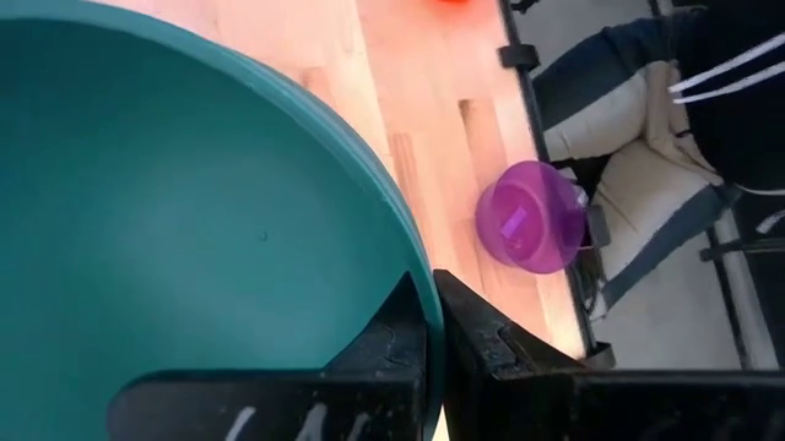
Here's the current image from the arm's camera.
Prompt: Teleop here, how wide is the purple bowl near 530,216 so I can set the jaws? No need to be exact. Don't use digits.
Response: eleven centimetres

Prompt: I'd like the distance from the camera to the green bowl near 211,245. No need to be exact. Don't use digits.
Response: thirteen centimetres

